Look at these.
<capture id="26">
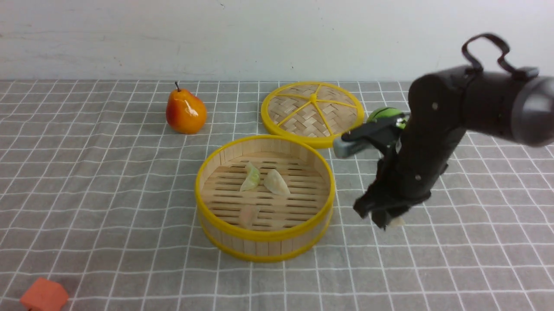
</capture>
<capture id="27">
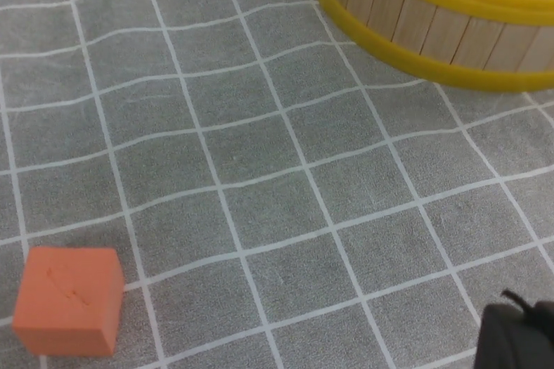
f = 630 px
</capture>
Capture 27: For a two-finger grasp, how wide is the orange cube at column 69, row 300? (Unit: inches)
1.7
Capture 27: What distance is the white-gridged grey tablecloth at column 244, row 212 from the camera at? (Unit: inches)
12.6
